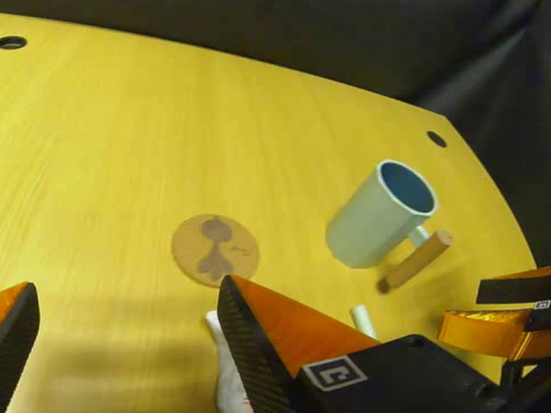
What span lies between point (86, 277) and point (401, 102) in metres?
0.817

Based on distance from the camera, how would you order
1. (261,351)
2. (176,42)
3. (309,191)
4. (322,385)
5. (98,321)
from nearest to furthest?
(322,385) < (261,351) < (98,321) < (309,191) < (176,42)

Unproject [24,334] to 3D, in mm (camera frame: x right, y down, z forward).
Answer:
(-83, 60, 102)

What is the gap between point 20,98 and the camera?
0.333 meters

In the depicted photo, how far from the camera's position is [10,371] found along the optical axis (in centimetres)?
8.5

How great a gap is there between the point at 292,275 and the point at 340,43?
1.854 feet

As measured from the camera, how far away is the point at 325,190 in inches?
17.92

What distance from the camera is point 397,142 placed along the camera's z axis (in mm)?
657

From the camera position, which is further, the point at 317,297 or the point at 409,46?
the point at 409,46

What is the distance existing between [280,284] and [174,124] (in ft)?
0.836

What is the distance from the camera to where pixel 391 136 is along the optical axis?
0.664 meters

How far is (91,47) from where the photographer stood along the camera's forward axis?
0.481m

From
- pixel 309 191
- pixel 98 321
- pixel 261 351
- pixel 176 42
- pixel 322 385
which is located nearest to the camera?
pixel 322 385

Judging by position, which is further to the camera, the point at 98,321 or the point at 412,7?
the point at 412,7

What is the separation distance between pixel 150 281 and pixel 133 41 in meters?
0.517

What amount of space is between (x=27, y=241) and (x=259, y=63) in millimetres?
594

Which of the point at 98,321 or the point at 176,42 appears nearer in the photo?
the point at 98,321

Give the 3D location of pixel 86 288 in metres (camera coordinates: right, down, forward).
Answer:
(-0.135, 0.077, 0.242)

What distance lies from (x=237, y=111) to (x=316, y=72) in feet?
1.019

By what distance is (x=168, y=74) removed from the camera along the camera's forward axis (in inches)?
19.89

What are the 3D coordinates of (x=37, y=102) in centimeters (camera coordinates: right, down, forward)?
(-27.7, -13.6, 34.2)

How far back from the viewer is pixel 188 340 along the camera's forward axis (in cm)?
25.6

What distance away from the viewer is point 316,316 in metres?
0.130
